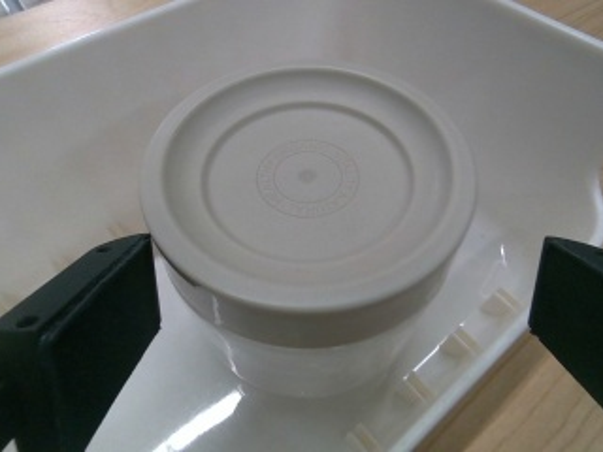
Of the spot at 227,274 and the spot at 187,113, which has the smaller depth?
spot at 227,274
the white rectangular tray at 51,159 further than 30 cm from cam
No.
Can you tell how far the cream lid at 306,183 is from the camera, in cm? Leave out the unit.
10.1
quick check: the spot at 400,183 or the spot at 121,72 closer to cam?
spot at 400,183
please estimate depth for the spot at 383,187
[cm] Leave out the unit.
9.9
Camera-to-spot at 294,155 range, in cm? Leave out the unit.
10.7
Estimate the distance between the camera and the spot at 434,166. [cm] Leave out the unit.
9.8
